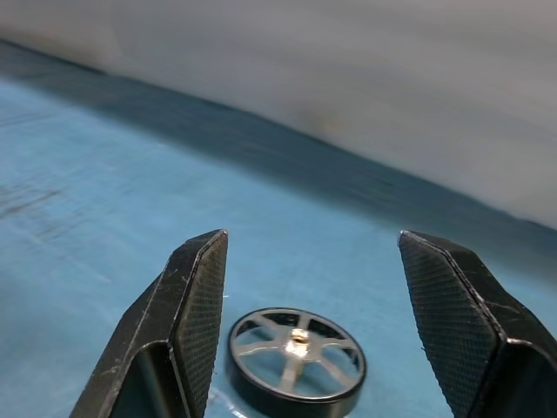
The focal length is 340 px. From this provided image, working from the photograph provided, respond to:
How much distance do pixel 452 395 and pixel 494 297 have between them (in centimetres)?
2.4

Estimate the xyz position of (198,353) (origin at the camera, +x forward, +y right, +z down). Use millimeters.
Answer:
(72, -16, 30)

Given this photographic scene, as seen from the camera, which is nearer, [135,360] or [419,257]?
[135,360]

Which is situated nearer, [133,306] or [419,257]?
[133,306]

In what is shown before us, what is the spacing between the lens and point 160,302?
0.067 meters

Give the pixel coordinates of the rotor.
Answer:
(296, 360)

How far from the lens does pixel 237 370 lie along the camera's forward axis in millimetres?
195

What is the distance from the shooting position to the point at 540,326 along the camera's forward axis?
61 mm

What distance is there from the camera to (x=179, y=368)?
2.46 inches

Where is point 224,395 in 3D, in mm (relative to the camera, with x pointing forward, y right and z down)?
(196, -29, 107)

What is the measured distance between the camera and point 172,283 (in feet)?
0.233

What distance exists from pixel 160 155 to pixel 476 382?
0.453 m

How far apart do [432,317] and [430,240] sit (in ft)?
0.062

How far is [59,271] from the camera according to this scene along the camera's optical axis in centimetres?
26.4

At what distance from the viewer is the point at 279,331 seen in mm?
222

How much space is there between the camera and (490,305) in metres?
0.065
